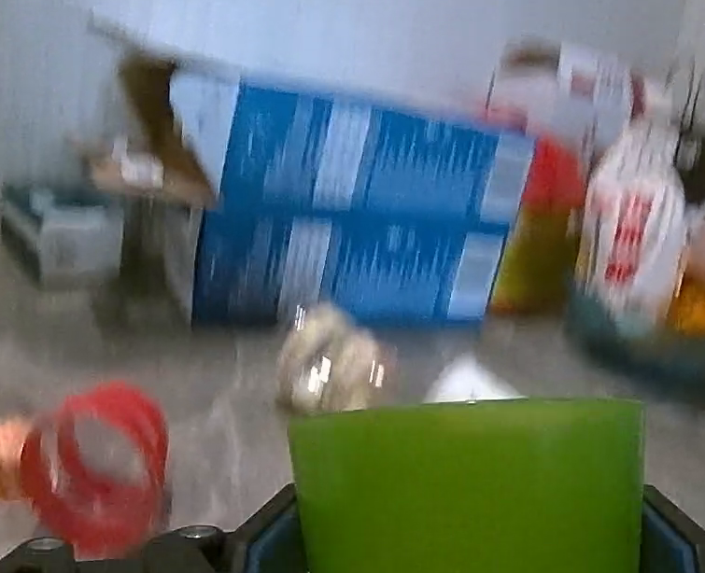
Question: Of the two, the spot at column 566, row 566 and the spot at column 428, row 153, which is closest to the camera?
Answer: the spot at column 566, row 566

Question: Find the distance between the spot at column 142, row 532 and the camera. [millimetres]
Answer: 300 mm

Question: the camera and the spot at column 120, row 115 more than 450 mm apart? Answer yes or no.
Answer: yes

Question: is the camera less than 800 mm away from the spot at column 553, row 367
Answer yes or no.
Answer: yes

